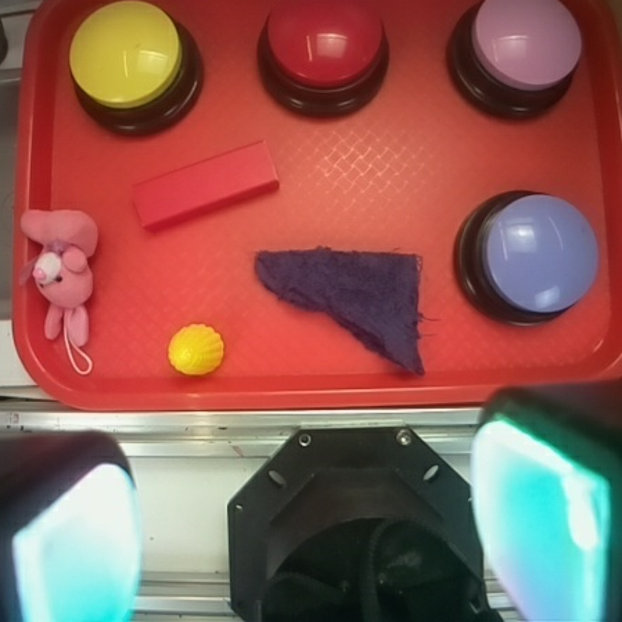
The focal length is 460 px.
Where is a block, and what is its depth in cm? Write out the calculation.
Location: (204, 184)
Opposite edges: (136, 211), (273, 163)
Size in the image = sqrt((273 - 136)^2 + (211 - 163)^2) = 145 px
Actual size: about 9.1 cm
Depth = focal length * actual size / size in the image = 460 * 9.1 / 145 = 28.9 cm
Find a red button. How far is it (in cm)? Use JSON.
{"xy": [323, 42], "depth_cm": 28.2}
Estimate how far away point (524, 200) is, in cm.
27.9
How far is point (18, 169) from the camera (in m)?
0.287
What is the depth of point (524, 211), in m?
0.277
